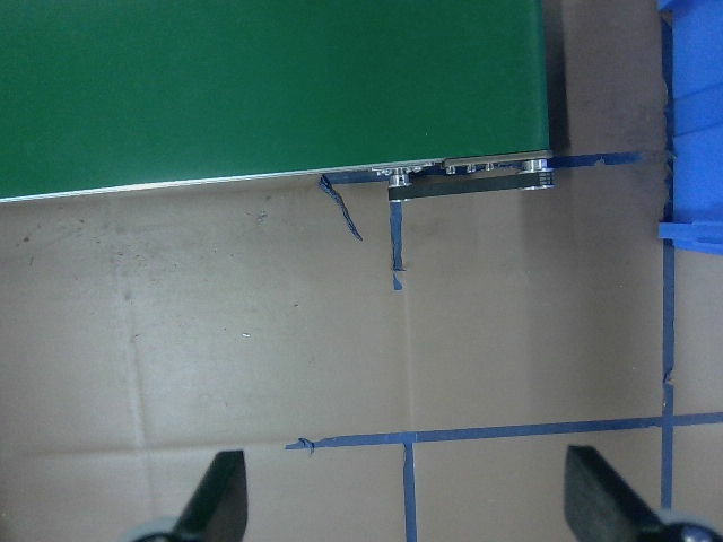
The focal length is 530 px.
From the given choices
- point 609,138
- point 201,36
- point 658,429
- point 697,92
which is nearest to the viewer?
point 201,36

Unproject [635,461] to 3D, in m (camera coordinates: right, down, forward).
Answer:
(0.252, 0.177, 0.486)

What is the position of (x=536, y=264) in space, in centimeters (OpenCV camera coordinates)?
(15.2, -0.6, 46.6)

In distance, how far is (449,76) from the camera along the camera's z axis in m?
0.380

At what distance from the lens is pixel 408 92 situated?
0.382 m

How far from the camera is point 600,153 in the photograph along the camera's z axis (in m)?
0.454

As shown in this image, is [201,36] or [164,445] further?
[164,445]

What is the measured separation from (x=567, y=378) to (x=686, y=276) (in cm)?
13.8

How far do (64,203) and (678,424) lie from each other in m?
0.589

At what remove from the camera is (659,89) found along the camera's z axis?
446 mm

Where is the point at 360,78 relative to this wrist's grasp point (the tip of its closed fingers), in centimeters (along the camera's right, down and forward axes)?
(-1.4, -19.8, 22.2)

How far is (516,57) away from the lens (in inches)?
14.90

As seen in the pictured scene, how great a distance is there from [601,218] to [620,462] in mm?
227

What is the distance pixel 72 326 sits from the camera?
1.563ft

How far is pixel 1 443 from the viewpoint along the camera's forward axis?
491 millimetres

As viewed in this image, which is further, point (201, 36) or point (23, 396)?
point (23, 396)

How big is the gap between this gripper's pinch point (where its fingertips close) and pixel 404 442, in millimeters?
343

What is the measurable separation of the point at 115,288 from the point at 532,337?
1.238ft

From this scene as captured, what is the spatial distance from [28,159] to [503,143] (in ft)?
1.154

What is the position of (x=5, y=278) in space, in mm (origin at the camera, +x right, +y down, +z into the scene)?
(-324, 7, 472)

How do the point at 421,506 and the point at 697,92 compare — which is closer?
the point at 697,92

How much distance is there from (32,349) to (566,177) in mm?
504

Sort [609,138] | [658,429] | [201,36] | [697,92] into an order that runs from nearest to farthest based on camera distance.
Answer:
[201,36]
[697,92]
[609,138]
[658,429]

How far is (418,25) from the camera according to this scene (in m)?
0.378

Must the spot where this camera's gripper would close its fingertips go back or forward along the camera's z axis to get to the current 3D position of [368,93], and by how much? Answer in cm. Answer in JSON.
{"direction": "forward", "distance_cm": 22.2}

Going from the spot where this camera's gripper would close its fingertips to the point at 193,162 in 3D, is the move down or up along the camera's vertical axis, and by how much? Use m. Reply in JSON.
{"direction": "up", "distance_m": 0.138}

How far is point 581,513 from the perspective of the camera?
134 mm
